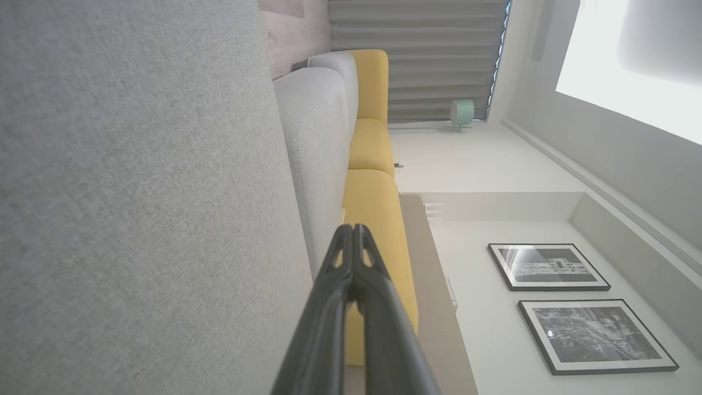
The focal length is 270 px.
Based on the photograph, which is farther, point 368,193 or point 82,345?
point 368,193

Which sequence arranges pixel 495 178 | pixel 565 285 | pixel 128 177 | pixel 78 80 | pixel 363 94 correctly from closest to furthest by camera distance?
1. pixel 78 80
2. pixel 128 177
3. pixel 565 285
4. pixel 495 178
5. pixel 363 94

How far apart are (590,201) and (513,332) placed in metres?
1.330

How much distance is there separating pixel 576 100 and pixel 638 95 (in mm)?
520

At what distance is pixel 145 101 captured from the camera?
14.4cm

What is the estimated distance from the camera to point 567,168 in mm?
2343

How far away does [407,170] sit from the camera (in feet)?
8.086

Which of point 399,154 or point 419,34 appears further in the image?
point 419,34

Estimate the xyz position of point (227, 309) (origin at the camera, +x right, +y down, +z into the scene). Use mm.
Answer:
(-104, 84, 224)

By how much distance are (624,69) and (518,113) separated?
1286 millimetres

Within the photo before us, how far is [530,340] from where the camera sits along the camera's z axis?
1.344m

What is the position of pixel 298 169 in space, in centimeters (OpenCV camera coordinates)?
(-12.7, -9.6, 64.8)

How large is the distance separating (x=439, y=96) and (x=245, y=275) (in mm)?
3888

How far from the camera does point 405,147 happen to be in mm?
2977

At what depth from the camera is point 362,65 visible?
2.653m

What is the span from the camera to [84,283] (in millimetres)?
115

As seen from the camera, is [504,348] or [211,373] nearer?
[211,373]

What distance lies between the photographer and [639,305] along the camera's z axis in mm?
1478

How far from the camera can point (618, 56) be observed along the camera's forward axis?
210.7 cm

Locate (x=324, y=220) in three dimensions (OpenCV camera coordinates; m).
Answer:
(-0.080, 0.036, 0.834)

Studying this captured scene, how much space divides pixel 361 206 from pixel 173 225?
125.7 centimetres

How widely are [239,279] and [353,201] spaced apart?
121.7 centimetres

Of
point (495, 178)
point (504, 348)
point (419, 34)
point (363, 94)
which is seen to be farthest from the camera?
point (419, 34)
